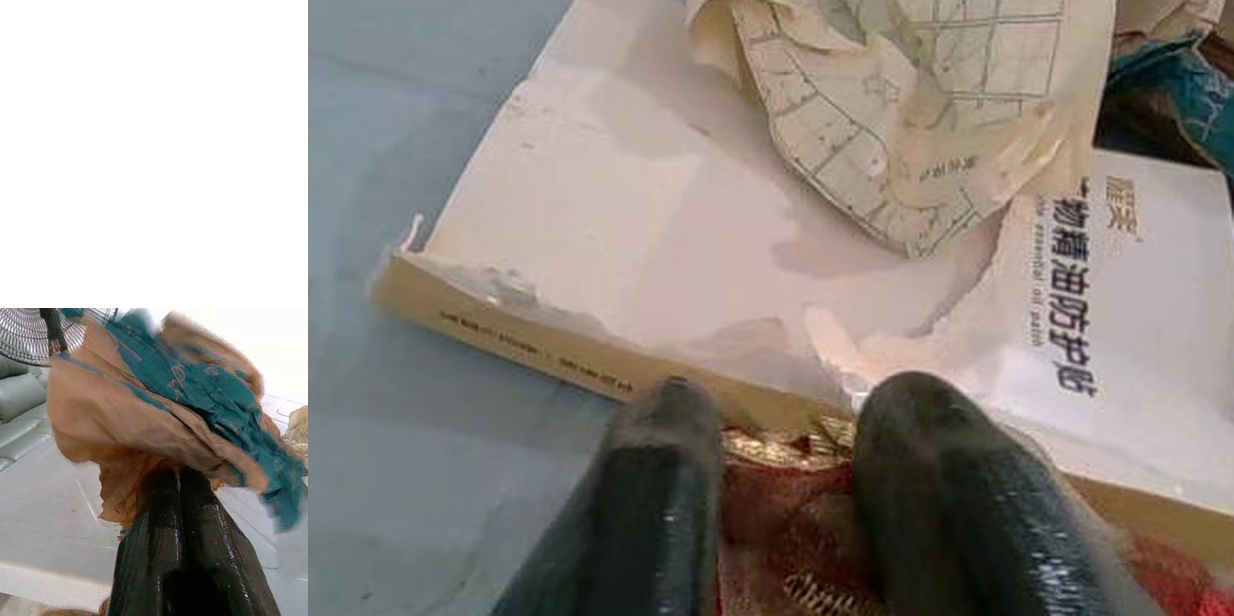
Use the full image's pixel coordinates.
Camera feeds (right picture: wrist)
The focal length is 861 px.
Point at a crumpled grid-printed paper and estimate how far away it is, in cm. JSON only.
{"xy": [950, 39], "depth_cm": 15.3}
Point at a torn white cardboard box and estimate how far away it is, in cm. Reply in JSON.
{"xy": [674, 253], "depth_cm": 13.5}
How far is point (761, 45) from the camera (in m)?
0.157
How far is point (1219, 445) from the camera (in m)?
0.132
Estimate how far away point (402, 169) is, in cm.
14.7
